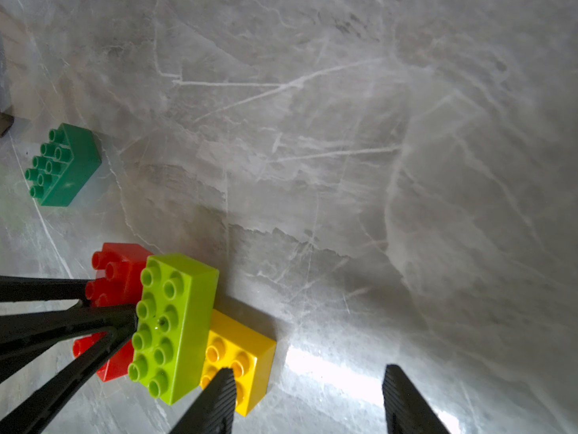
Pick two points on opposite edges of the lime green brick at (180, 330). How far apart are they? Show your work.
Actual size ~ 3.6 cm
Endpoints: (138, 323), (208, 335)
Apparent size = sqrt((208 - 138)**2 + (335 - 323)**2) = 71 px
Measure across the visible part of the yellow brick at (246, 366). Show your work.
Actual size ~ 3.5 cm
Endpoints: (206, 358), (270, 371)
Apparent size = sqrt((270 - 206)**2 + (371 - 358)**2) = 65 px
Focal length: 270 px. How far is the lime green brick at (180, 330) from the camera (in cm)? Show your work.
Depth = focal length * actual size / apparent size = 270 * 3.6 / 71 = 13.7 cm
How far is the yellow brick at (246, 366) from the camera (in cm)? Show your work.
Depth = focal length * actual size / apparent size = 270 * 3.5 / 65 = 14.5 cm
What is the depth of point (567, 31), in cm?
9.6
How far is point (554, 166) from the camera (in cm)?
9.8
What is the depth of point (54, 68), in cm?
24.4
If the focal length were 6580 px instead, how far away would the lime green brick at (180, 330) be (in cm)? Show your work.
Depth = focal length * actual size / apparent size = 6580 * 3.6 / 71 = 333.6 cm
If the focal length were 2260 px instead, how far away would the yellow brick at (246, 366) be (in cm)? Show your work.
Depth = focal length * actual size / apparent size = 2260 * 3.5 / 65 = 121.7 cm
